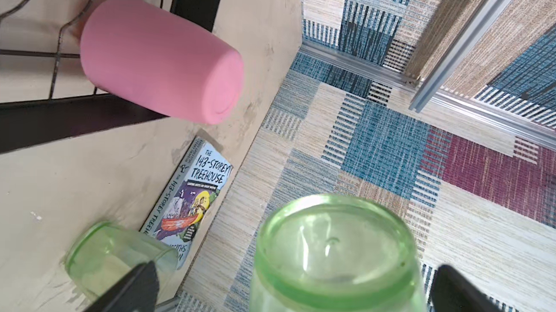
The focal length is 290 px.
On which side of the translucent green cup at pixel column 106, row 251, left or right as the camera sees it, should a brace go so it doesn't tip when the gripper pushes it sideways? left
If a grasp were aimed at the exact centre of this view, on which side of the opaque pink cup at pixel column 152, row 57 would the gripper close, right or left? right
